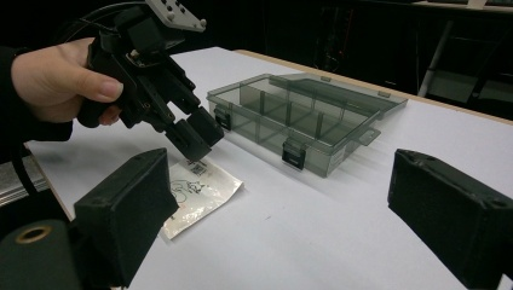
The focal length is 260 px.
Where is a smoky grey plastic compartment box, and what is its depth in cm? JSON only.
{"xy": [306, 115], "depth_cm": 34.0}
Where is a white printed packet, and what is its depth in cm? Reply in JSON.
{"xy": [203, 185], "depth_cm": 25.8}
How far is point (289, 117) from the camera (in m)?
0.359
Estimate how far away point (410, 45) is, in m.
1.534
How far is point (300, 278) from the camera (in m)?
0.187
